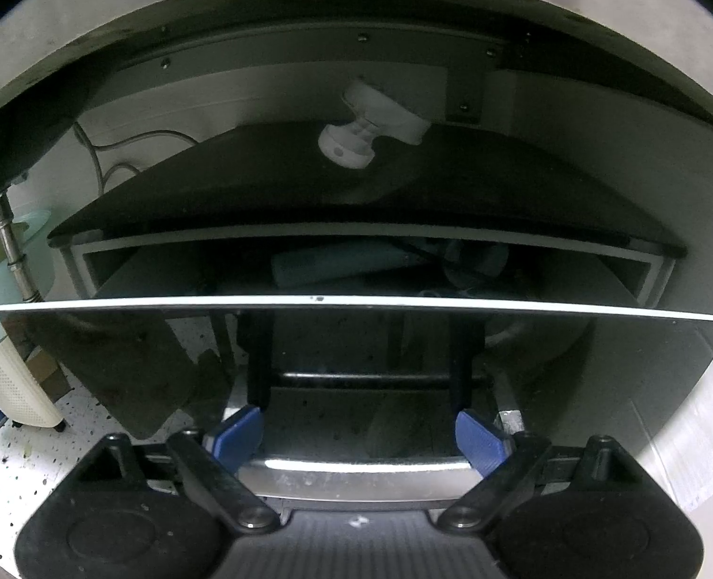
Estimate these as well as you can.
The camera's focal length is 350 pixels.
As the crow flies, the surface at [626, 189] to the surface at [261, 568] is 354 millimeters.
The surface at [135, 114] has a depth from the camera of 411 millimeters.
Measured from the camera, the surface at [626, 189] is 240 millimeters away.
Of the surface at [80, 493] and the surface at [598, 457], the one nearer the lens is the surface at [80, 493].
Looking through the camera, the surface at [261, 568] is about 40 millimeters away.
